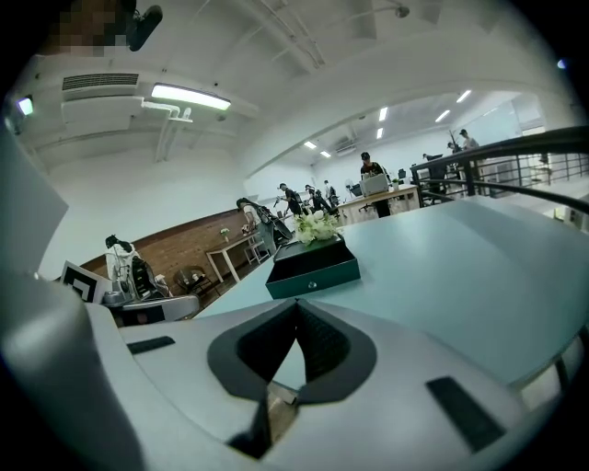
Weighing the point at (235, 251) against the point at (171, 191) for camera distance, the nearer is the point at (171, 191).
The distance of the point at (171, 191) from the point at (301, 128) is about 2.75 meters.
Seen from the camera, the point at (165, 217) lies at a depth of 1.96 meters.
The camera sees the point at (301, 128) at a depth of 2.28 meters.
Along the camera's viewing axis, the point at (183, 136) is 2.02 meters out.
